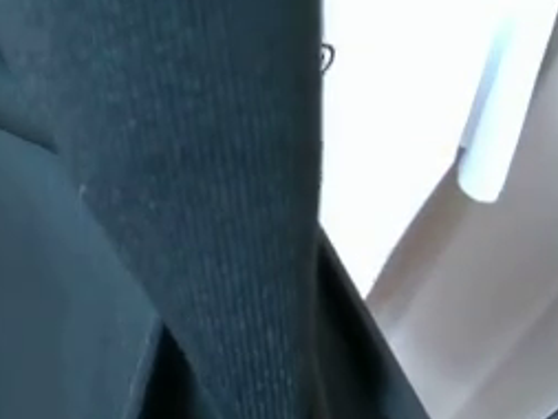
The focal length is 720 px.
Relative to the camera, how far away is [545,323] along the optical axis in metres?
0.800

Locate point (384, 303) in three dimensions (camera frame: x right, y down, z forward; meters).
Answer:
(0.126, 0.114, 0.880)

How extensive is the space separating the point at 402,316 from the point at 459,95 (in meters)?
0.365

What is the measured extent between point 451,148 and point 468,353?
367 mm

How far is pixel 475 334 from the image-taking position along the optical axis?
0.889m

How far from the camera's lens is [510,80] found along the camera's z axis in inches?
22.79

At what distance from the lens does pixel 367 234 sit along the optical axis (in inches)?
29.09

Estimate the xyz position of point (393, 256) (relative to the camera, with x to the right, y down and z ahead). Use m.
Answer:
(0.126, 0.054, 0.822)

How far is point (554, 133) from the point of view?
2.217 feet

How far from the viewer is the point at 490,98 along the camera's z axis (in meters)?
0.596

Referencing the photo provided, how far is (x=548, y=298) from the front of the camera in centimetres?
79.6

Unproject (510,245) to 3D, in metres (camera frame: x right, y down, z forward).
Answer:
(0.240, 0.039, 0.778)

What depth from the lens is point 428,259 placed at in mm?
814

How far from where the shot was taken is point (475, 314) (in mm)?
864
